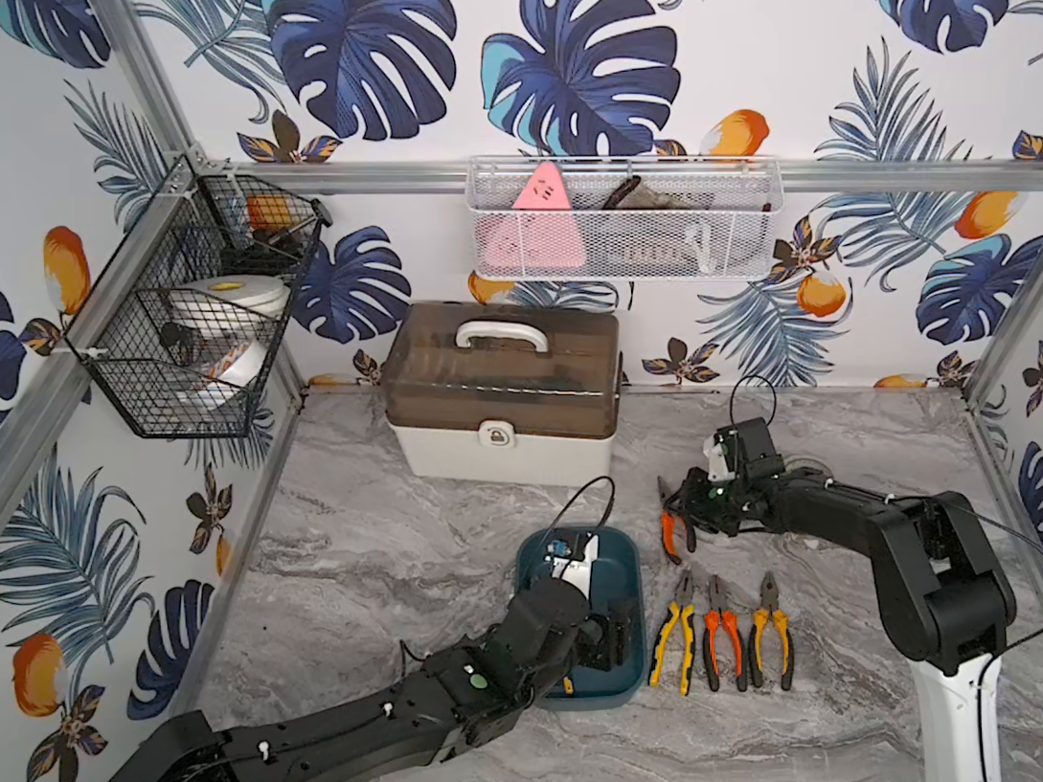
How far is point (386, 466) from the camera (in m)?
1.13
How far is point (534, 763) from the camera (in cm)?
85.3
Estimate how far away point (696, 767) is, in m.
0.85
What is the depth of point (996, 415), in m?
1.23
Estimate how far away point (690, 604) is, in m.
0.97
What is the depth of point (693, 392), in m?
1.26
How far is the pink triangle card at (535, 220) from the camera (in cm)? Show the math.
True span: about 12.1 cm
Endpoints: (535, 171), (535, 270)
Span in pixels = 270 - 171 = 99 px
Focal length: about 710 px
Depth = focal length * true span / span in pixels = 710 * 12.1 / 99 = 86.8 cm
